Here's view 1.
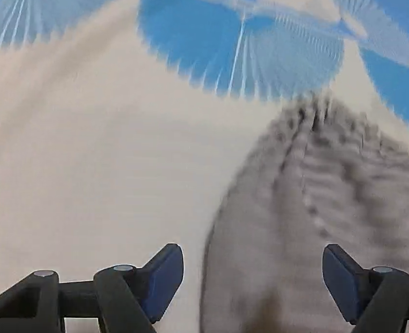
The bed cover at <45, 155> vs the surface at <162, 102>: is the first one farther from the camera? no
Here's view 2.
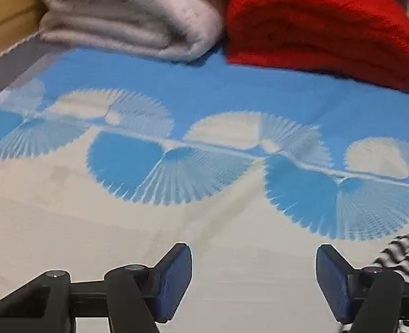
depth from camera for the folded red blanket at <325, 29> 817 millimetres
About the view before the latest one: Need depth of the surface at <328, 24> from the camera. 424 millimetres
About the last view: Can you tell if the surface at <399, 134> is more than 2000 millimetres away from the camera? no
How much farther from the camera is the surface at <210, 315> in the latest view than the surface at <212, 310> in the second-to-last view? 146 millimetres
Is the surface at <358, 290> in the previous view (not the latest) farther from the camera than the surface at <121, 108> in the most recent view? no
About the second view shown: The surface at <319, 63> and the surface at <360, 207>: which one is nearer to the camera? the surface at <360, 207>
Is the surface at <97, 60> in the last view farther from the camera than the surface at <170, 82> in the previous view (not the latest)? yes
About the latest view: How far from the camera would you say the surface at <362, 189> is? 557 millimetres
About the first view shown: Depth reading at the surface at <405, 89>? 406 millimetres
